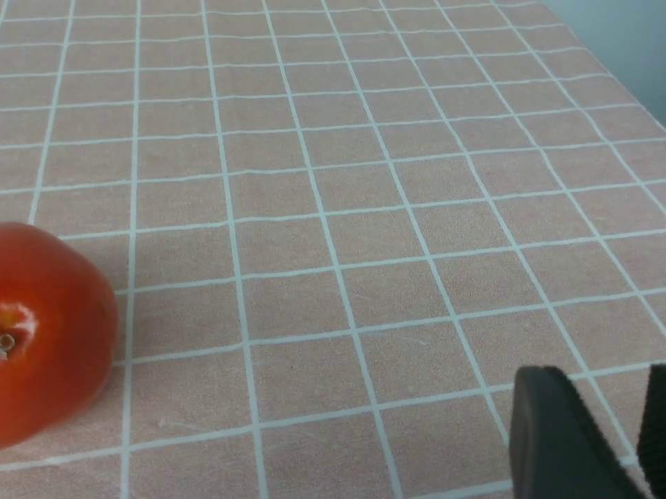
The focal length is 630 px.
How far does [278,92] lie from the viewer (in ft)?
1.342

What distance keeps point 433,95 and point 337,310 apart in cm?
19.5

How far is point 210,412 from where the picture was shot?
245 millimetres

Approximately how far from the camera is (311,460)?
0.770ft

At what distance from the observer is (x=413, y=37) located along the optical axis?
1.533 ft

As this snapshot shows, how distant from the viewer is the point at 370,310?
286 millimetres

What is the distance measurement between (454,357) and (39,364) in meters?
0.162

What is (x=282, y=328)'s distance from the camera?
0.905 ft

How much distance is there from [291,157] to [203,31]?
0.156 m

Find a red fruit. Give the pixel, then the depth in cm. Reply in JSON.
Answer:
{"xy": [2, 333], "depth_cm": 18.8}

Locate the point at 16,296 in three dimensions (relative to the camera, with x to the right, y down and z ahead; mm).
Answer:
(-94, 14, 192)

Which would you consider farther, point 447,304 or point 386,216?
point 386,216

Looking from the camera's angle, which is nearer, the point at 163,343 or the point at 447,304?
the point at 163,343

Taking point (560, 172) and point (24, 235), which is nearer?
point (24, 235)

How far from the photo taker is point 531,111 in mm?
412

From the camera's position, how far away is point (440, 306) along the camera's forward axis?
0.291m

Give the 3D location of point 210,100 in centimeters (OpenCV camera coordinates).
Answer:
(-7.7, -9.4, 40.0)

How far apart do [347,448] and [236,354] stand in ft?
0.203
